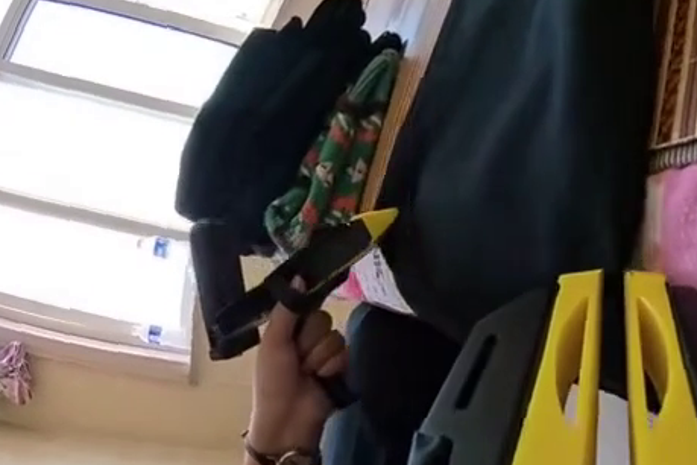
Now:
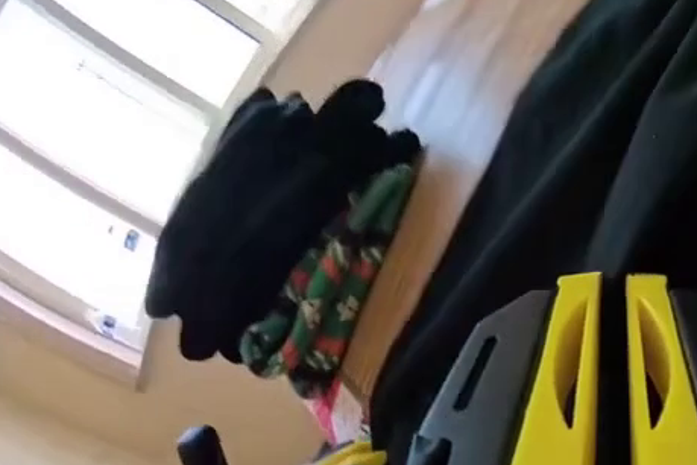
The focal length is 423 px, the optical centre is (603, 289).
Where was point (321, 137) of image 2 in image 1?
[314, 37]
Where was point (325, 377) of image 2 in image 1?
[344, 231]
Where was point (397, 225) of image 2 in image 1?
[389, 98]
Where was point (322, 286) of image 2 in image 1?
[332, 150]
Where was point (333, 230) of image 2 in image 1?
[336, 109]
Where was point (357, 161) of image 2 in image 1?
[348, 54]
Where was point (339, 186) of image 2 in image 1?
[336, 78]
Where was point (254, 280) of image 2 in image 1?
[272, 163]
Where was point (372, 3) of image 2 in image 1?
out of view
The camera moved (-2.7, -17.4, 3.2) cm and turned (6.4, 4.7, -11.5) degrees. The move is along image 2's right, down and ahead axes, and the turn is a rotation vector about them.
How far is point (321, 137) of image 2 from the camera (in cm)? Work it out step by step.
In image 1: (314, 37)
Lens distortion: too large to triangulate
Depth ≈ 38.2 cm
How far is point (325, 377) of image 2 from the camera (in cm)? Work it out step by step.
In image 1: (344, 231)
Lens distortion: too large to triangulate
Depth ≈ 39.8 cm
